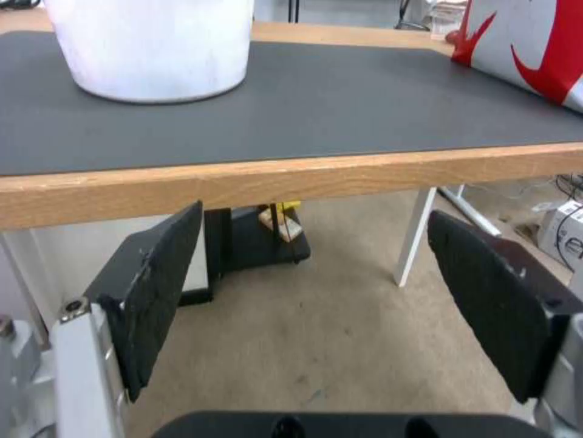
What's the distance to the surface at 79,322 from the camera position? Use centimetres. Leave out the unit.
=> 7.3
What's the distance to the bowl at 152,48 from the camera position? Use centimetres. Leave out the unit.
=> 25.8
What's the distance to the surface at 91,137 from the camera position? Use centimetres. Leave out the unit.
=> 23.4
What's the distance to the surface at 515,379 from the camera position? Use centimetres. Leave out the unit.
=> 8.0
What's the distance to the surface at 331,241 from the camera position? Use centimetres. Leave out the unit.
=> 145.3
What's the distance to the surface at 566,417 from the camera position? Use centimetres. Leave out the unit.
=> 6.7
